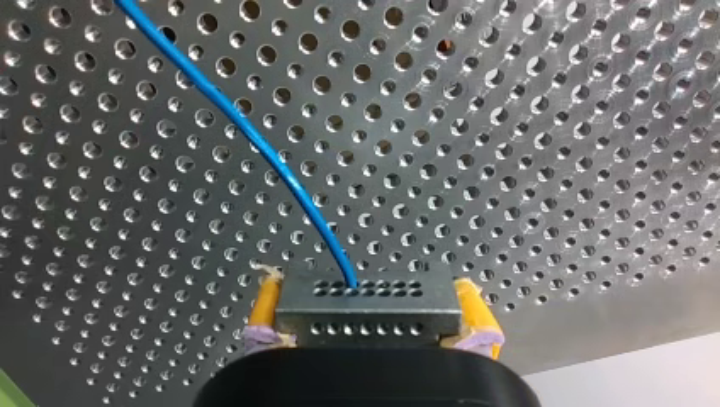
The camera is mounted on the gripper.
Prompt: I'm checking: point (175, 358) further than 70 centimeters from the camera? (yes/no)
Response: No.

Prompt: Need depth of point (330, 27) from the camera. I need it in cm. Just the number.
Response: 23.1

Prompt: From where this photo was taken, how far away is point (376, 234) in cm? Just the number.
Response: 29.2

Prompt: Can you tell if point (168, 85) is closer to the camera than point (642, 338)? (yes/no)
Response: Yes.

